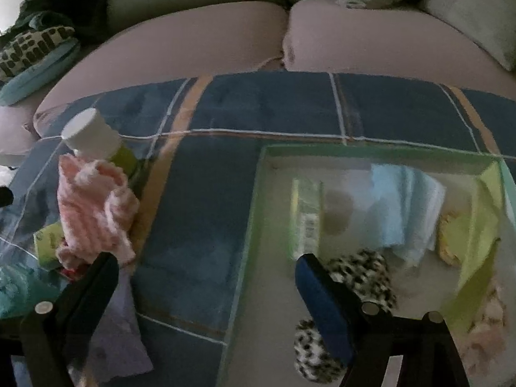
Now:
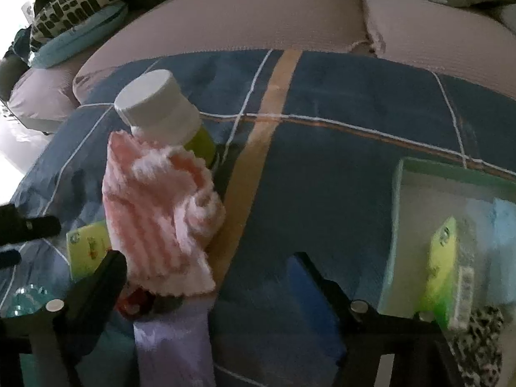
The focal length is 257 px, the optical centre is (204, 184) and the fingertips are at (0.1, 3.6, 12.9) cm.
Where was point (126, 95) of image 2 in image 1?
[68, 128]
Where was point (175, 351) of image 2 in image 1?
[110, 306]
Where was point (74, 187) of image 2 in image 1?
[38, 204]
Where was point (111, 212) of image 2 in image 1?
[63, 212]
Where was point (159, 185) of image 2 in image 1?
[93, 189]
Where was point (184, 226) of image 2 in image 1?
[110, 214]
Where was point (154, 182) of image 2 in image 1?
[90, 187]
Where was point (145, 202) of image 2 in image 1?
[86, 203]
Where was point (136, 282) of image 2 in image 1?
[80, 256]
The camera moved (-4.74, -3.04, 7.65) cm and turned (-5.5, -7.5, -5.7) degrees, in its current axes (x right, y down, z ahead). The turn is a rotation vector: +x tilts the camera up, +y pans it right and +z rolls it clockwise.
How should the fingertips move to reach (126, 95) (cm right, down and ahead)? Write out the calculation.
In image 1: (68, 128)
Lens distortion: too large to triangulate
Depth ≈ 17.9 cm
Right of the camera ≈ -5.9 cm
Down from the camera ≈ -6.8 cm
Offset = (right, down, depth) - fingertips = (-5.9, -6.8, 17.9) - (0.1, 3.6, 12.9) = (-6.0, -10.4, 5.0) cm
Between the fingers? no
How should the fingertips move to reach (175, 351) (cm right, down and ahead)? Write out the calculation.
In image 1: (110, 306)
Lens distortion: too large to triangulate
Depth ≈ 14.2 cm
Right of the camera ≈ -1.9 cm
Down from the camera ≈ 10.9 cm
Offset = (right, down, depth) - fingertips = (-1.9, 10.9, 14.2) - (0.1, 3.6, 12.9) = (-2.0, 7.3, 1.3) cm
Between the fingers? no
